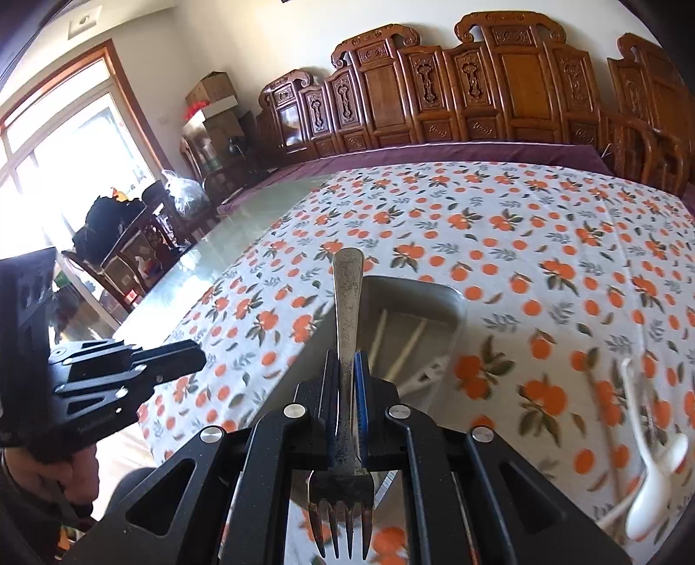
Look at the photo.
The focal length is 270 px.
* **spatial distance the tin at x=452, y=304 to the metal fork at x=348, y=304:** 12.8 cm
* **the metal fork at x=348, y=304 distance from viewpoint:** 14.4 cm
* **measured depth of the tin at x=452, y=304:** 23.0 cm
